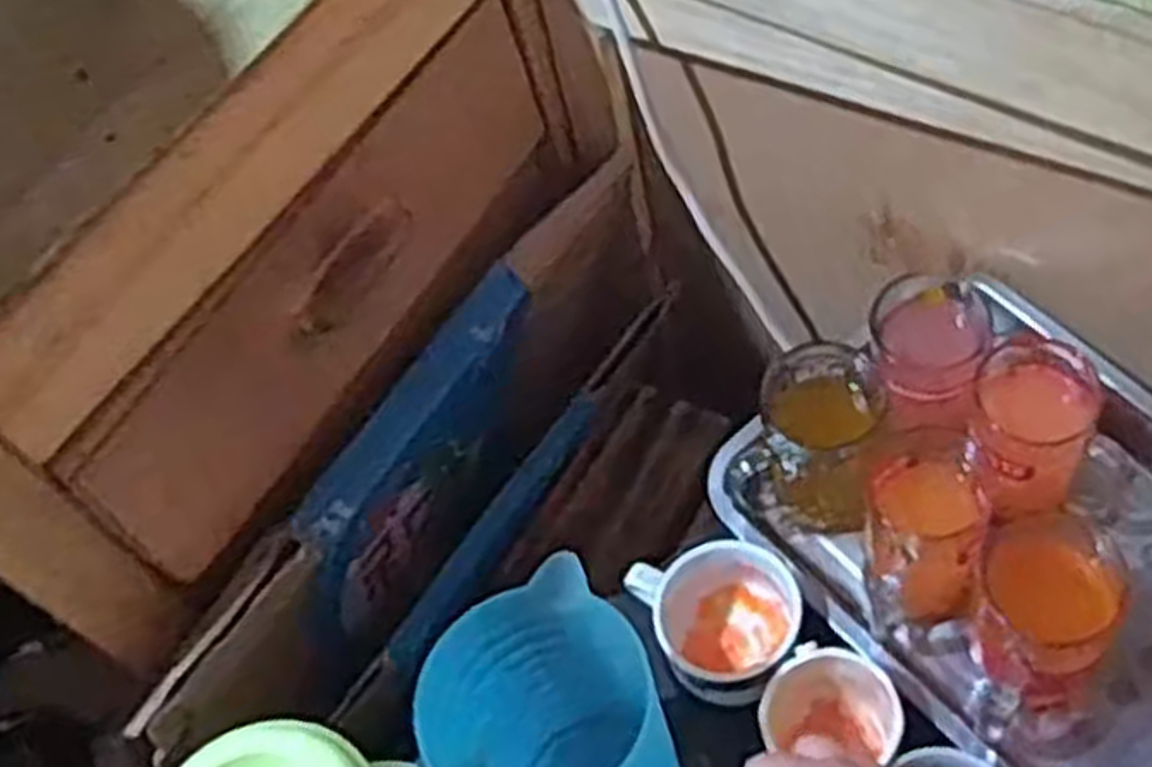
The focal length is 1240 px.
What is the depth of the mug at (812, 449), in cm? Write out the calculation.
Edges: (829, 343), (806, 529)
Real size ~ 11.8 cm
Size in the image = sqrt((829 - 806)**2 + (529 - 343)**2) = 187 px
Depth = focal length * real size / size in the image = 1240 * 11.8 / 187 = 78.2 cm
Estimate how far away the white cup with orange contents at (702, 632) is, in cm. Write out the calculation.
Edges: (678, 555), (755, 700)
Real size ~ 9.8 cm
Size in the image = sqrt((755 - 678)**2 + (700 - 555)**2) = 164 px
Depth = focal length * real size / size in the image = 1240 * 9.8 / 164 = 74.1 cm
